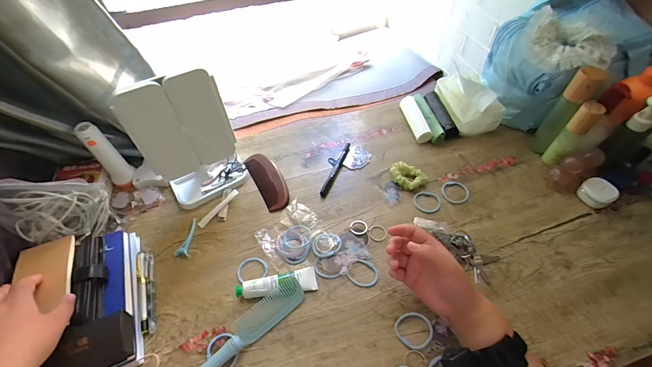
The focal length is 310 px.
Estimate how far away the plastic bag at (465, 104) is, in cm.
68.3
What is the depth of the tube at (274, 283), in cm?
47.9
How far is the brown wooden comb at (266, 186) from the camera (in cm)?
61.0
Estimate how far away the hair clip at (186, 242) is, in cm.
54.2
